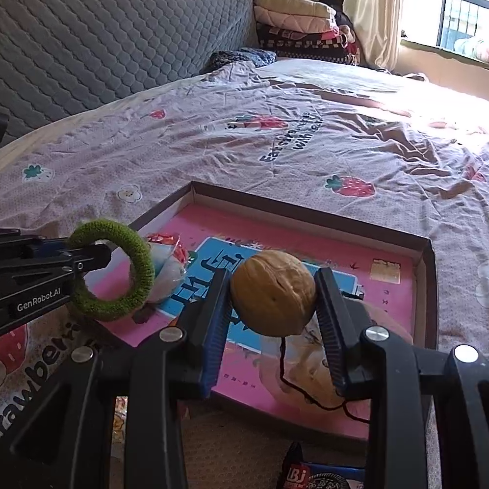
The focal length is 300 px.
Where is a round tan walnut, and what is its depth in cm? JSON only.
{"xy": [272, 292], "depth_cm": 10.2}
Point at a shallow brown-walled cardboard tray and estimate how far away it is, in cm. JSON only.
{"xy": [423, 298], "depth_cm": 24.9}
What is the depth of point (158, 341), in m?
0.070
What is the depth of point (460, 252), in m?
0.323
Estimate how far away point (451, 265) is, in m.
0.304
